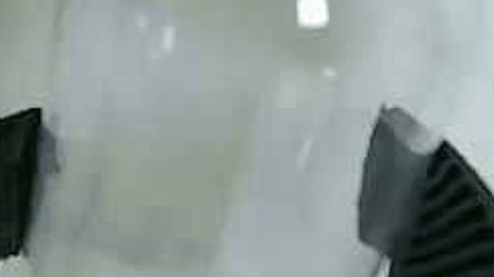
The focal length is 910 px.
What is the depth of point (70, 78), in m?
0.134
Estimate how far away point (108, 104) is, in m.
0.135
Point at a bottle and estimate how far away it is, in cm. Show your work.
Location: (267, 11)
Edge pixels: (53, 68), (442, 120)
Span in the image = sqrt((442 - 53)**2 + (120 - 68)**2) = 392 px
Actual span ~ 5.6 cm
Depth = focal length * actual span / span in the image = 910 * 5.6 / 392 = 13.0 cm
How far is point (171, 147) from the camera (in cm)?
13.6
